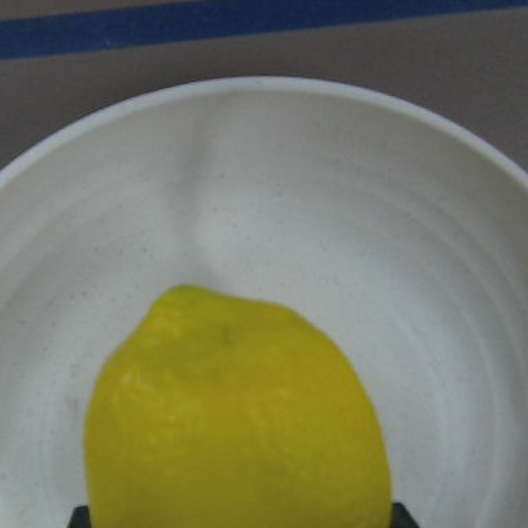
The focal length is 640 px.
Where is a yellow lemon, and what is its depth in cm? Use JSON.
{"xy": [240, 495], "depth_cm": 12.6}
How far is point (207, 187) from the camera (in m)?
0.167
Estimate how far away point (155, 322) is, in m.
0.136
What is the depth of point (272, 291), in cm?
17.6
